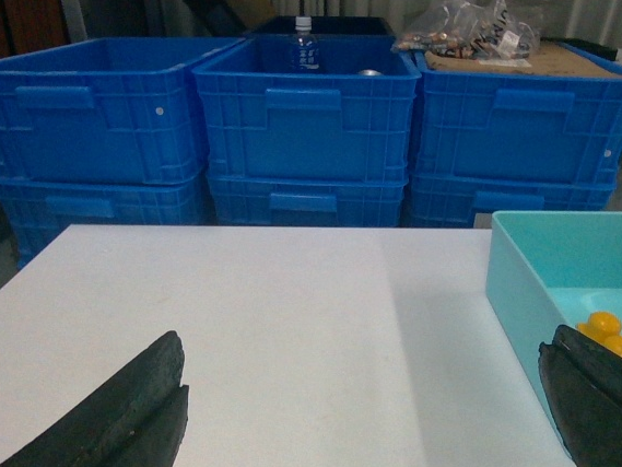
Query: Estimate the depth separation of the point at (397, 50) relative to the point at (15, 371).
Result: 34.9cm.
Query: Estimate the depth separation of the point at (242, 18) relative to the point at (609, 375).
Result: 128.3cm.
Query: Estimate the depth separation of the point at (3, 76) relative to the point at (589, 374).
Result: 51.3cm.
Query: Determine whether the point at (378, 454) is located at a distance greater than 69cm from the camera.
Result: No.
